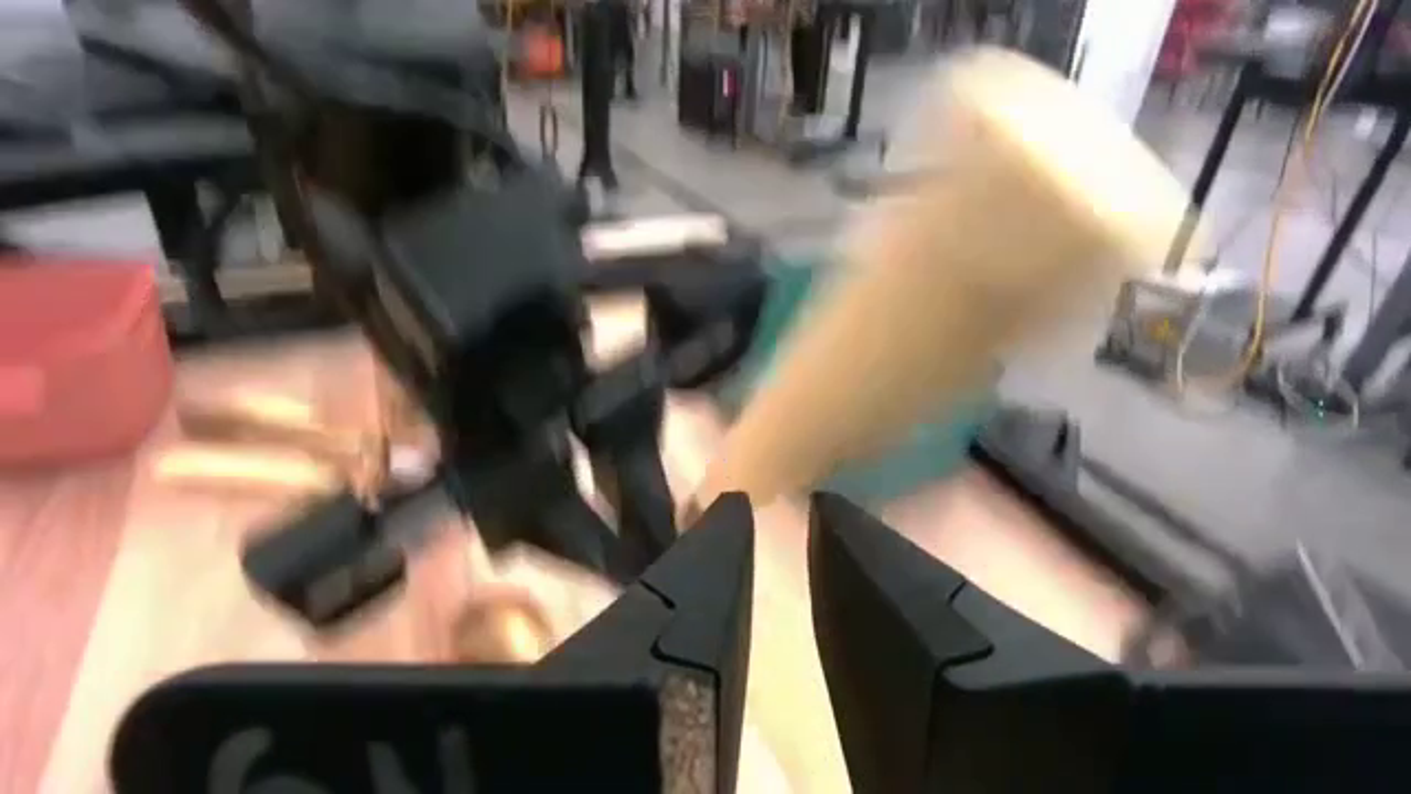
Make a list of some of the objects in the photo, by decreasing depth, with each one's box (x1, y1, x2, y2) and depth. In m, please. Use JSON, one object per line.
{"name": "teal bin", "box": [719, 256, 994, 507], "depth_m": 0.446}
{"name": "red bin", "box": [0, 258, 172, 468], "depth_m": 0.401}
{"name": "round wooden object", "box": [452, 589, 556, 664], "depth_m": 0.312}

